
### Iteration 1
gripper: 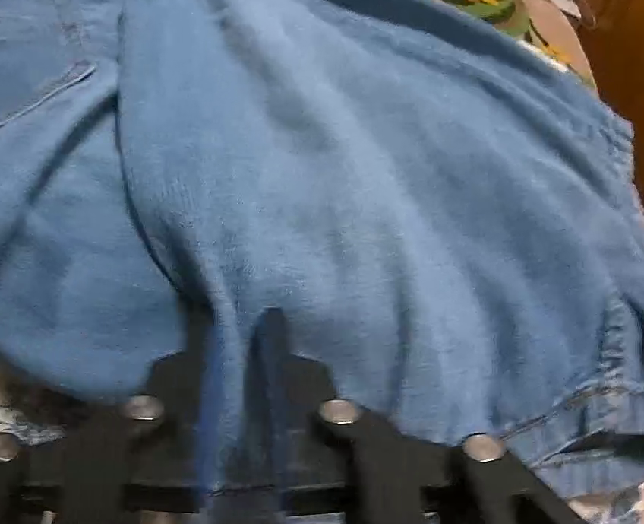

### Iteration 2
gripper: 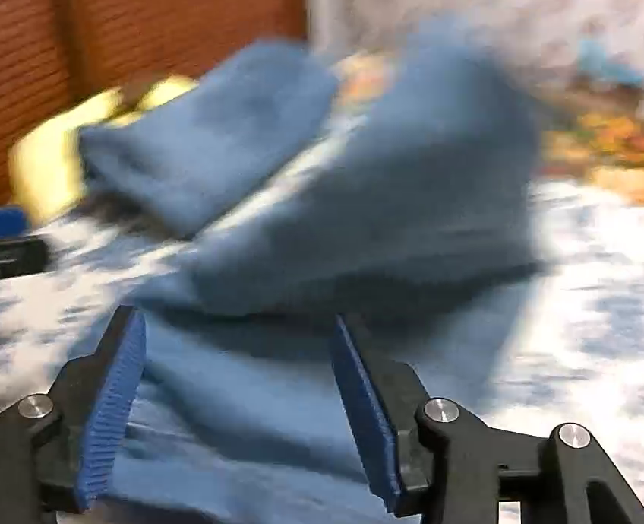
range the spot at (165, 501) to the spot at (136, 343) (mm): 99
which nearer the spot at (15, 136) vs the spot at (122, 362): spot at (122, 362)
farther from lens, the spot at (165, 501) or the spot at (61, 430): spot at (165, 501)
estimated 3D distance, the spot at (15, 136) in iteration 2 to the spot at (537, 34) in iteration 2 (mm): 1947
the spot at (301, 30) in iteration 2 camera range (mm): 1288
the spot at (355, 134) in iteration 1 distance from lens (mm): 168
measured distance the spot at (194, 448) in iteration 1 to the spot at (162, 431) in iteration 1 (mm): 7
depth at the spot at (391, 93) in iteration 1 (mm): 188
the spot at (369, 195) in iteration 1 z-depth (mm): 150
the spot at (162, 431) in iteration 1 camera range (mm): 74
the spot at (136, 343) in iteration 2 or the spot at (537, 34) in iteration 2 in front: spot at (136, 343) in iteration 2
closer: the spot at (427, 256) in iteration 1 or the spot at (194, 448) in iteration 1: spot at (194, 448) in iteration 1
